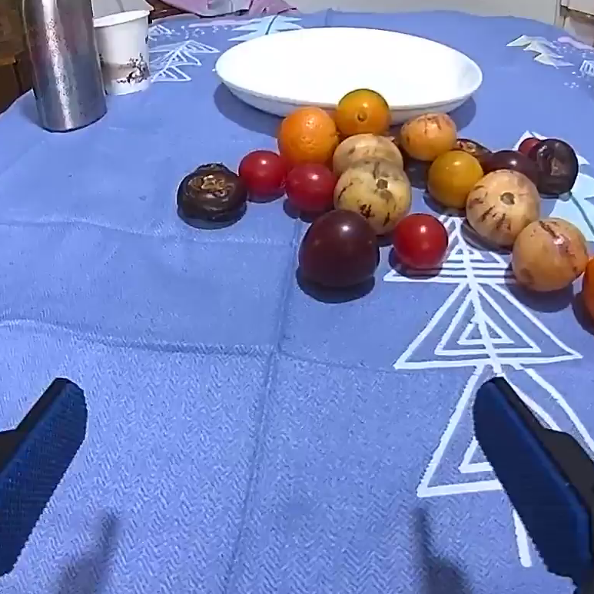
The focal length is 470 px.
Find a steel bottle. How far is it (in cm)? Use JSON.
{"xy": [60, 27], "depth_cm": 35.6}
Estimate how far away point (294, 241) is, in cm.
27.3
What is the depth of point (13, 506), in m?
0.07
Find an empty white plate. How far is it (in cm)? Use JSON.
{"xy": [348, 69], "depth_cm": 48.5}
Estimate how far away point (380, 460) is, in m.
0.16
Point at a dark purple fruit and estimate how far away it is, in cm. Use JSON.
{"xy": [338, 250], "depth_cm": 22.3}
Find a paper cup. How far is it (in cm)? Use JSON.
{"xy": [123, 51], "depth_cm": 44.7}
